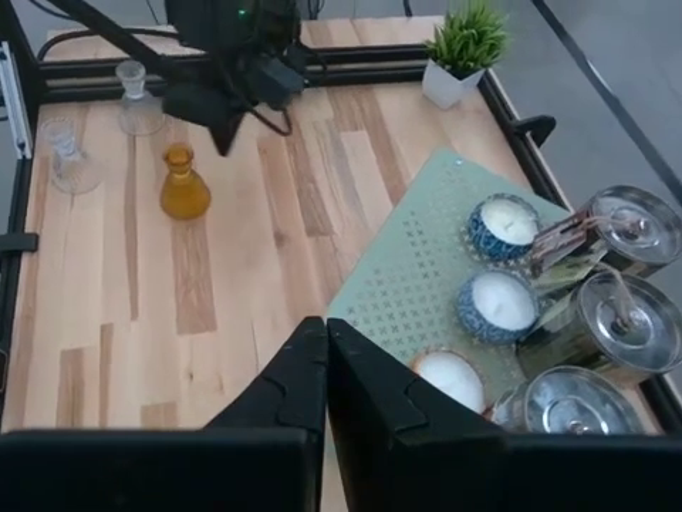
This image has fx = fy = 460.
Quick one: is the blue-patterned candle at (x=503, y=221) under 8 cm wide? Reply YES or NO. YES
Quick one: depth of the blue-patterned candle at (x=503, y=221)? ~42.4 cm
